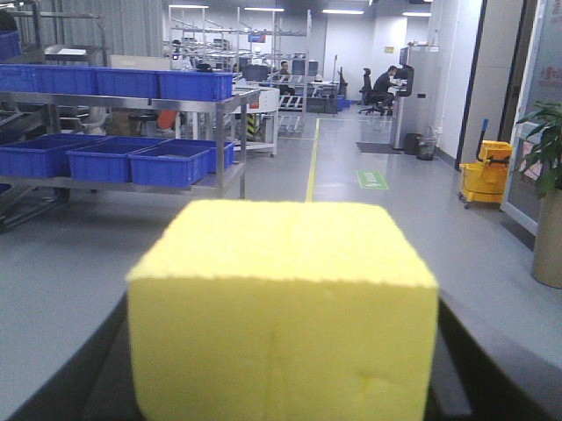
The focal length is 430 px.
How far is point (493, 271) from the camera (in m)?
2.414
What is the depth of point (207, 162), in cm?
276.5
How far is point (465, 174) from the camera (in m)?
3.518
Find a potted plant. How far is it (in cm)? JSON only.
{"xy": [545, 193], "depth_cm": 211.5}
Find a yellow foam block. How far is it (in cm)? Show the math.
Pixel: (283, 307)
Edges: (127, 310), (437, 310)
Apparent size = 437 - 127 = 310 px
True size: about 4.9 cm
Distance from the camera = focal length * true size / apparent size = 430 * 4.9 / 310 = 6.8 cm
